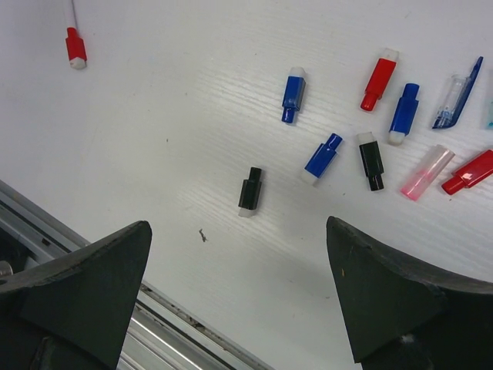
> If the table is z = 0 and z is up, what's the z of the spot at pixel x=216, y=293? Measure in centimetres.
0.0 cm.
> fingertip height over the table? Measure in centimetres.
9.7 cm.
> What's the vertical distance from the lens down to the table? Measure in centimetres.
23.3 cm.
